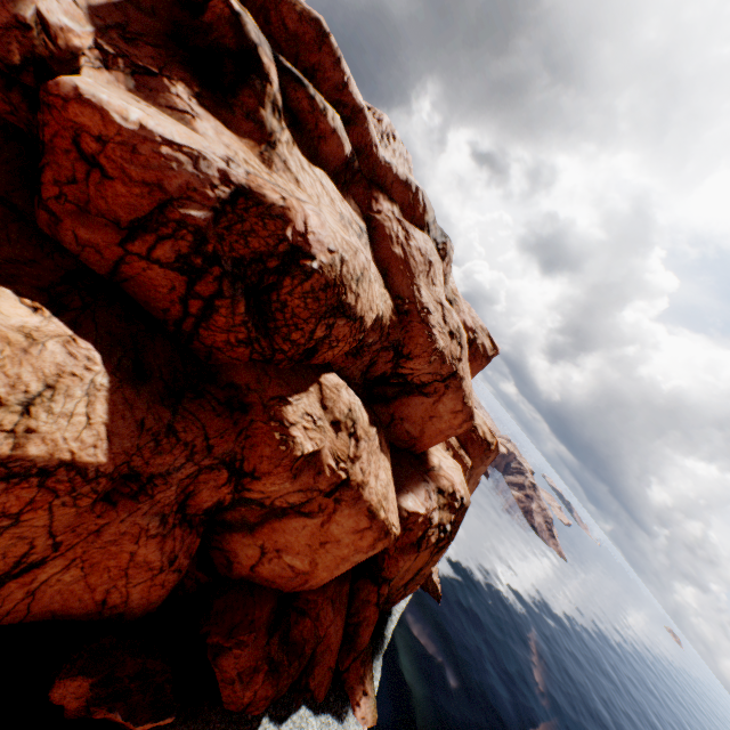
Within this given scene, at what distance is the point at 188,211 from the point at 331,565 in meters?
23.3

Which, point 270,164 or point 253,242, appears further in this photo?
point 270,164

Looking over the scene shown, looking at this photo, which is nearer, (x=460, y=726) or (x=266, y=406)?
(x=266, y=406)

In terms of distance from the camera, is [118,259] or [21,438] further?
[118,259]

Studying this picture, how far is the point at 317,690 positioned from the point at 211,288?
95.7 feet

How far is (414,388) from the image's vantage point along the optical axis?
34156mm

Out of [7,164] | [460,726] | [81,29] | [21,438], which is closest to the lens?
[21,438]

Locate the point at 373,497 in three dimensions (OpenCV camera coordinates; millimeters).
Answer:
(587, 9113, 25031)

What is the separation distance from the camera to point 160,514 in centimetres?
1753

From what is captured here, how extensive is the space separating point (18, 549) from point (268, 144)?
73.7ft

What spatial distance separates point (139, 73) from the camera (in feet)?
57.7

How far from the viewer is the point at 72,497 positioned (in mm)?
13047

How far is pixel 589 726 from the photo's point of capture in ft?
207

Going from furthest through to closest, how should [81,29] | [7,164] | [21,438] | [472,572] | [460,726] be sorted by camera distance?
[472,572] → [460,726] → [81,29] → [7,164] → [21,438]

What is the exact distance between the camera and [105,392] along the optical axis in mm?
13320

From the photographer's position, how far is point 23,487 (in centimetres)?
1148

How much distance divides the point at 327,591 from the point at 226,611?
24.4 ft

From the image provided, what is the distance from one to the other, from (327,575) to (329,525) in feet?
15.0

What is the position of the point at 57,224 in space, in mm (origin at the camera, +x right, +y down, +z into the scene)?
(-12633, -5789, 15000)

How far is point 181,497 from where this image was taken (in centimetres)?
1861

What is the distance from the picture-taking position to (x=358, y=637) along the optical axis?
3111 centimetres

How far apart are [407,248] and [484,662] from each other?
184 ft

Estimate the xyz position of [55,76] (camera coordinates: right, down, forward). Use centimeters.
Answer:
(-1304, -1213, 1537)
